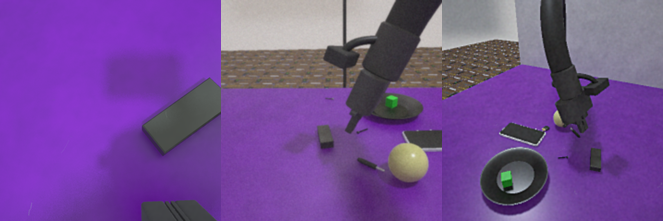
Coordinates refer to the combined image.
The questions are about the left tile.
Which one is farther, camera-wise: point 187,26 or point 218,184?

point 187,26

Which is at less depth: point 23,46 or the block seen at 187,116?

block seen at 187,116

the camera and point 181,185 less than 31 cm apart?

yes

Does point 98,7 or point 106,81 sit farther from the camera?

point 98,7

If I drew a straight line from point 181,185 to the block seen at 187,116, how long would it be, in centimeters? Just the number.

5.8

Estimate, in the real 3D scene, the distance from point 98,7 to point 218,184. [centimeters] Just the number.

22.5

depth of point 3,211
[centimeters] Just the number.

18.8

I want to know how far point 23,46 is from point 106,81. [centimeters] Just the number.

11.6

